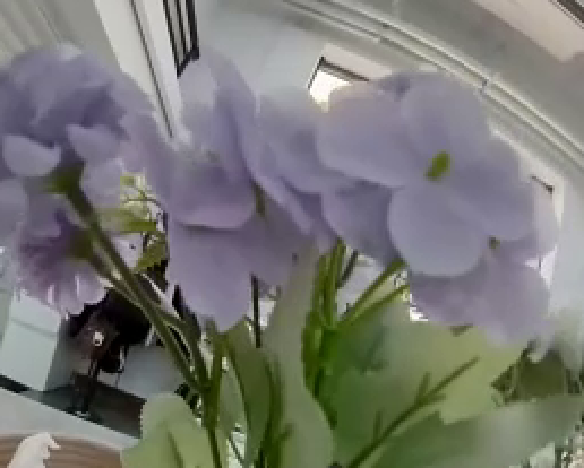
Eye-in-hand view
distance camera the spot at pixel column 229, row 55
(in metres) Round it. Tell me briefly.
About 4.2 meters from the camera.
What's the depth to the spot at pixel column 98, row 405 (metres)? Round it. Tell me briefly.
Roughly 2.5 meters.
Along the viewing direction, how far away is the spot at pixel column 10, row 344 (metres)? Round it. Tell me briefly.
Approximately 2.4 meters.
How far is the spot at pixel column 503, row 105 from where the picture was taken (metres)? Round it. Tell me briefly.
Estimated at 4.5 meters.
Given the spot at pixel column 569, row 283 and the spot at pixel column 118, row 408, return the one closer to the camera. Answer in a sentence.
The spot at pixel column 118, row 408 is the nearer one.
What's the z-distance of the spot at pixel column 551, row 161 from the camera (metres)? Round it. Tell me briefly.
4.6 meters or so.
